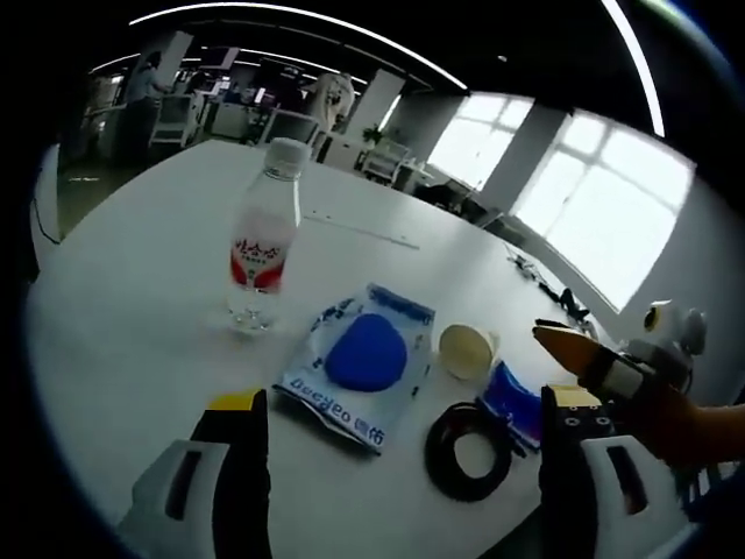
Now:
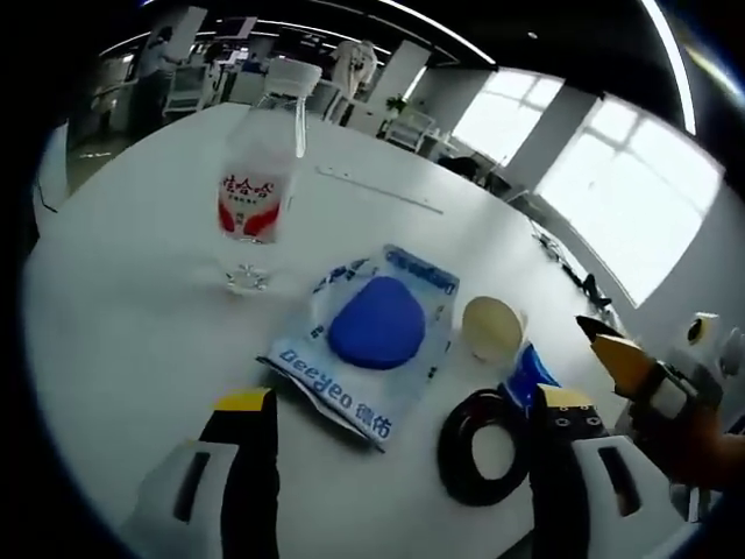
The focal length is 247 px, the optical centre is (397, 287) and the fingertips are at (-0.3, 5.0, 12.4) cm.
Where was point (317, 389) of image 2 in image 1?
[322, 408]
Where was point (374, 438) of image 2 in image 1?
[370, 445]
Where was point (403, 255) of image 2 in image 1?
[384, 293]
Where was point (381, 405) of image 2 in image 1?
[374, 419]
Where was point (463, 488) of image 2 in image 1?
[452, 486]
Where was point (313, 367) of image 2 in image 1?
[318, 391]
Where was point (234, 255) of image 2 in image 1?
[242, 301]
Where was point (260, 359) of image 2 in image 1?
[275, 386]
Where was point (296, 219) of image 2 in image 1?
[293, 268]
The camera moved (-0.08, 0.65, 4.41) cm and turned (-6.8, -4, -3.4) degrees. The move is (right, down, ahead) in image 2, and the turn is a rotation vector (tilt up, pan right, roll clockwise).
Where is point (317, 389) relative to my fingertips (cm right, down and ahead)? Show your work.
In image 1: (322, 408)
Lens distortion: too large to triangulate
Depth ≈ 13.8 cm
Right of the camera ≈ -4.9 cm
Down from the camera ≈ 6.3 cm
From the fingertips = (right, down, depth) - fingertips = (-4.9, 6.3, 13.8) - (-0.3, 5.0, 12.4) = (-4.6, 1.3, 1.4) cm
Between the fingers? maybe
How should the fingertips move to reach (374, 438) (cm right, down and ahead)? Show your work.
In image 1: (370, 445)
Lens distortion: too large to triangulate
Depth ≈ 13.6 cm
Right of the camera ≈ -1.5 cm
Down from the camera ≈ 9.7 cm
From the fingertips = (right, down, depth) - fingertips = (-1.5, 9.7, 13.6) - (-0.3, 5.0, 12.4) = (-1.2, 4.7, 1.2) cm
Between the fingers? no
